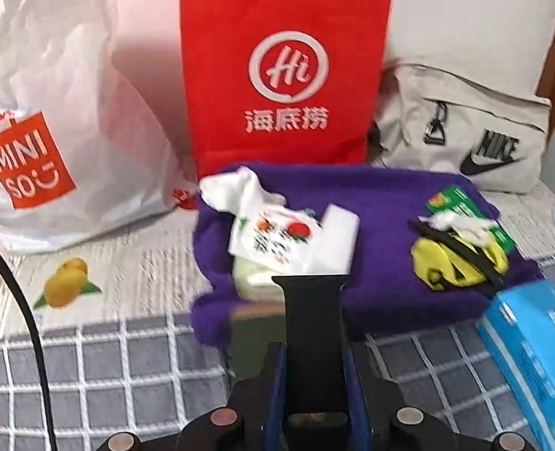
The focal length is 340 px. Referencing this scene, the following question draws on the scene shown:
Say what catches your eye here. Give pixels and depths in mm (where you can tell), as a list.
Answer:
- black strap [480, 263]: 295 mm
- white printed bag [287, 231]: 295 mm
- green packet [463, 209]
- purple fuzzy cloth [375, 264]: 335 mm
- white Miniso bag [45, 104]: 223 mm
- grey checked blanket [72, 369]: 229 mm

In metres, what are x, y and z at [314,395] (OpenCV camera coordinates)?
(0.012, 0.058, 0.105)

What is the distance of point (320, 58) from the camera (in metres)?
0.342

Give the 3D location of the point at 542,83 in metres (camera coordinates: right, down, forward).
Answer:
(0.573, -0.347, 0.538)

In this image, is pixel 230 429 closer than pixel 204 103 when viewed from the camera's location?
Yes

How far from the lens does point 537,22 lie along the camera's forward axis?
0.447 metres

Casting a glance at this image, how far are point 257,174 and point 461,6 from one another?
1.505ft

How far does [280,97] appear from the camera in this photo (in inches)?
14.44

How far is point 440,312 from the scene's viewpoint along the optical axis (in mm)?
267

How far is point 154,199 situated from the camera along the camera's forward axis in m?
0.364

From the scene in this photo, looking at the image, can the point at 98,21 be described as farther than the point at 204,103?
No

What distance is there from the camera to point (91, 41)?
0.224 meters

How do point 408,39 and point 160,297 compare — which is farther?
point 408,39

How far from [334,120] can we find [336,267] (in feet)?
0.696

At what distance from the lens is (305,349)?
0.119 meters

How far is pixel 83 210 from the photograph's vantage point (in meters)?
0.306

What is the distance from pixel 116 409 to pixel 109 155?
222 mm

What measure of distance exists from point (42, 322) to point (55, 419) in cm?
10.7
